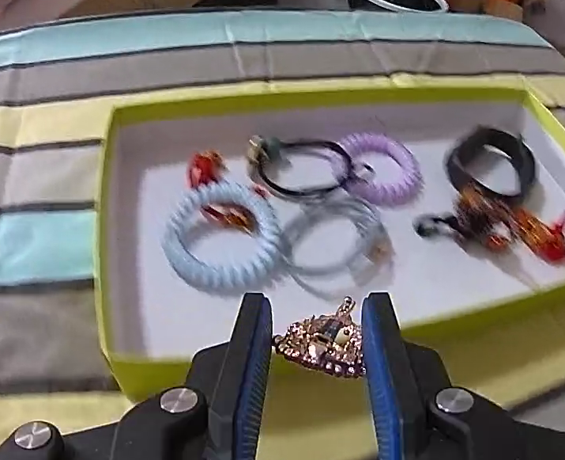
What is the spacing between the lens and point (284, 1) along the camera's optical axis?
1346mm

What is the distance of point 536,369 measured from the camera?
7.98 inches

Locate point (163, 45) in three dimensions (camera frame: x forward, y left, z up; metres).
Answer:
(0.353, 0.096, 0.142)

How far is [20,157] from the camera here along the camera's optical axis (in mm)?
261

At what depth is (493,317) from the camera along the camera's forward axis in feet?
0.66

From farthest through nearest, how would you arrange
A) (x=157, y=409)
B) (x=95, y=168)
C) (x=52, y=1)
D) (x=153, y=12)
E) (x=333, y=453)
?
1. (x=52, y=1)
2. (x=153, y=12)
3. (x=95, y=168)
4. (x=333, y=453)
5. (x=157, y=409)

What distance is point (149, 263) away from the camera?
0.22m

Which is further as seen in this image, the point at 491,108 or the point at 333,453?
the point at 491,108

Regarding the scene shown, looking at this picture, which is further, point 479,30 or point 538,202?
point 479,30

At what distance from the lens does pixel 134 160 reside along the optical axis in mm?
265

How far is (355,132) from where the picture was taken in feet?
0.97

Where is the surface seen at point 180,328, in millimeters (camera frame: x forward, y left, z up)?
(204, 44, -42)

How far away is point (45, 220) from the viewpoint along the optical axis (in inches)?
9.19

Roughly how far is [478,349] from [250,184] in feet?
0.47

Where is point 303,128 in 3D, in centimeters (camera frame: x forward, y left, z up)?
(28.6, -1.3, 6.0)

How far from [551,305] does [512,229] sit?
0.149 ft

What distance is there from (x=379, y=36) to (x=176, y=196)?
0.819 ft

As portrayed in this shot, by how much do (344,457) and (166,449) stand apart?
0.12 m

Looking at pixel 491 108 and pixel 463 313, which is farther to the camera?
pixel 491 108

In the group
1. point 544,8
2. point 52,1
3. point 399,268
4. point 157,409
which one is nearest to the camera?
point 157,409

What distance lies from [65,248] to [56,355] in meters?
0.06

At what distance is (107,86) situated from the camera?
1.032 feet
